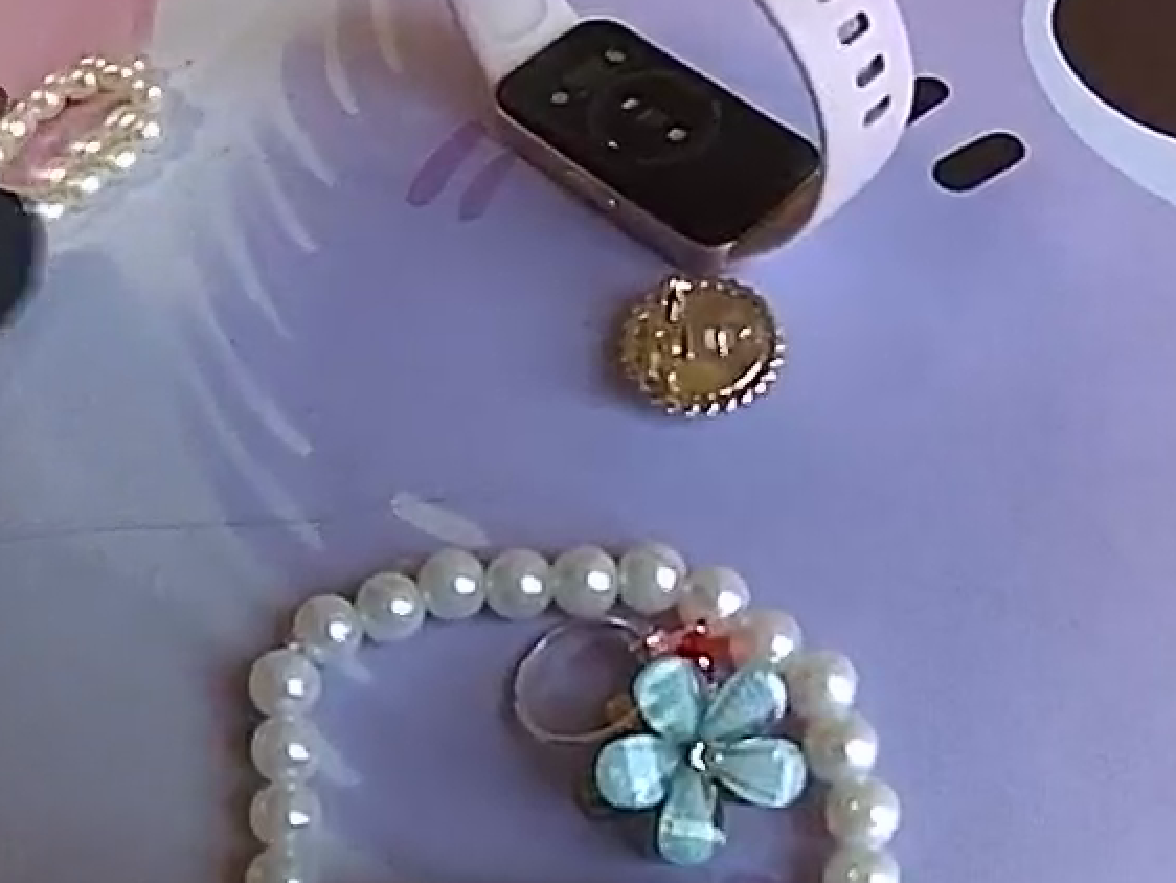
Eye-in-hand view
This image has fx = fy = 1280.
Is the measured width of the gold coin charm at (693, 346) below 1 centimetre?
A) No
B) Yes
A)
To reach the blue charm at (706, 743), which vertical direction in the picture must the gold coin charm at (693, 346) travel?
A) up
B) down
B)
